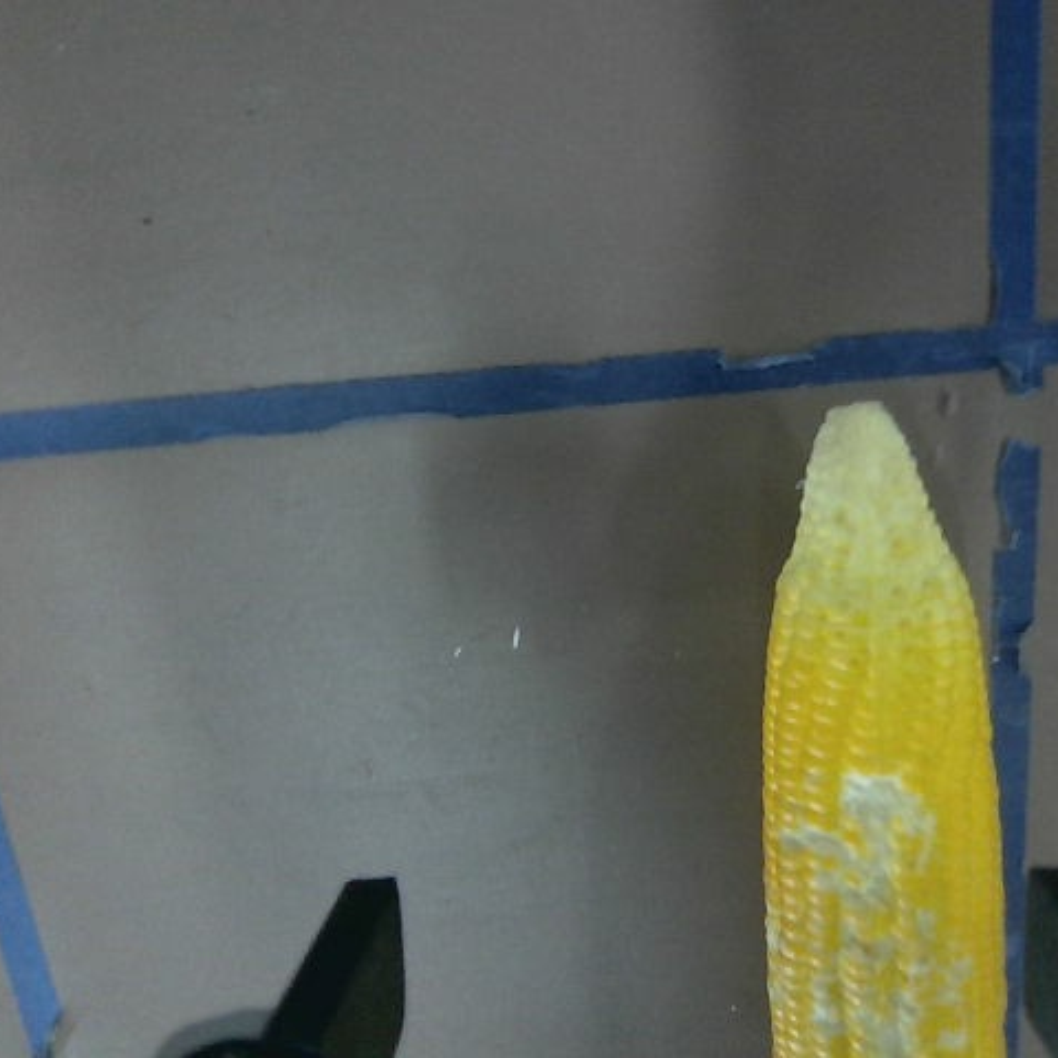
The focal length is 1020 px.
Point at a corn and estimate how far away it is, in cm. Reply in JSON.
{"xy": [880, 836], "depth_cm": 15.4}
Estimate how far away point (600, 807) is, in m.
0.203
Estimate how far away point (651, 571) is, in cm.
18.6
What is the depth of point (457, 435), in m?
0.176
